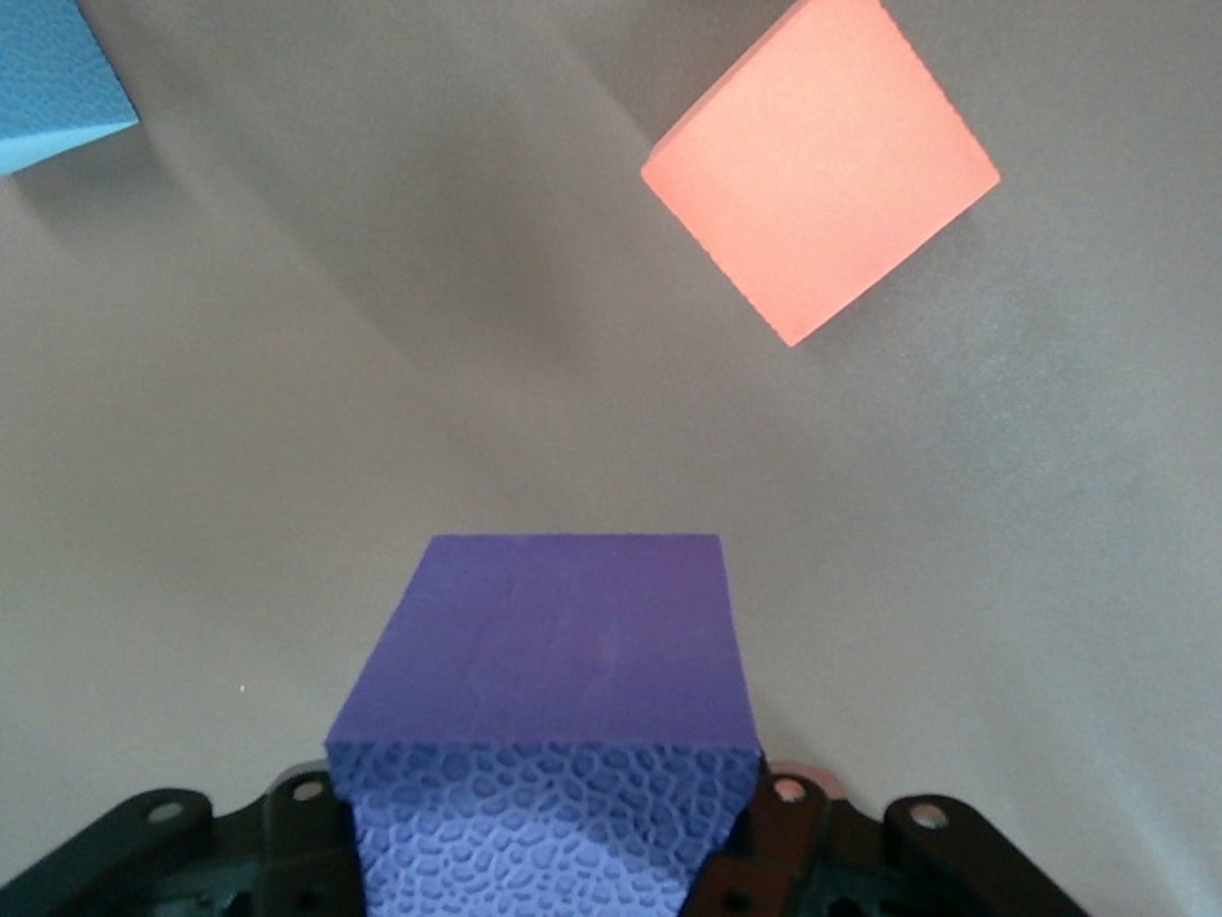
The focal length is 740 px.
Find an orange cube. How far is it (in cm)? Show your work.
Location: (825, 157)
Edge pixels: (737, 62), (902, 260)
Span in the image = sqrt((902 - 737)^2 + (260 - 62)^2) = 258 px
Real span ≈ 6.1 cm
Distance = focal length * real span / span in the image = 740 * 6.1 / 258 = 17.5 cm
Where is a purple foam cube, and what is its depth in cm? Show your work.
Location: (545, 746)
Edge pixels: (335, 725), (753, 725)
Span in the image = 753 - 335 = 418 px
Real span ≈ 5.8 cm
Distance = focal length * real span / span in the image = 740 * 5.8 / 418 = 10.3 cm
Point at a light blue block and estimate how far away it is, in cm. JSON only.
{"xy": [62, 94], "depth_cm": 22.0}
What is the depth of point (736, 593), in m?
0.315
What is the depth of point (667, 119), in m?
0.225
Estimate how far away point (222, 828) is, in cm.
11.0
